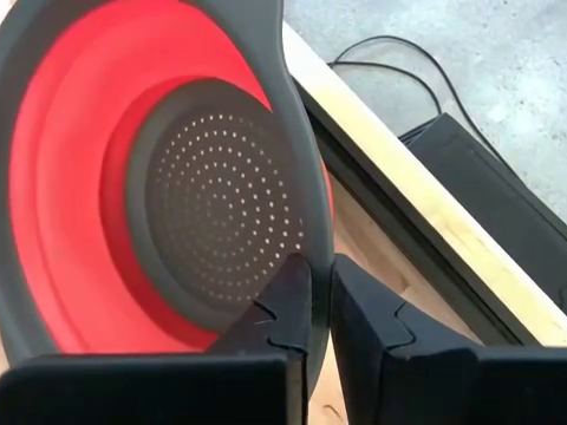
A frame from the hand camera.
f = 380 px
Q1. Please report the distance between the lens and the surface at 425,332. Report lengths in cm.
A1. about 6.4 centimetres

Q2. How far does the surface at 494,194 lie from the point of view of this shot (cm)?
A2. about 43.8 centimetres

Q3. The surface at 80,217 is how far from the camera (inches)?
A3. about 6.6 inches

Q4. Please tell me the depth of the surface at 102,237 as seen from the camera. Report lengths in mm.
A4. about 169 millimetres

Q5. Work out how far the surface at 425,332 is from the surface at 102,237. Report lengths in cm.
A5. about 14.7 centimetres

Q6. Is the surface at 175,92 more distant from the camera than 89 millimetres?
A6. yes

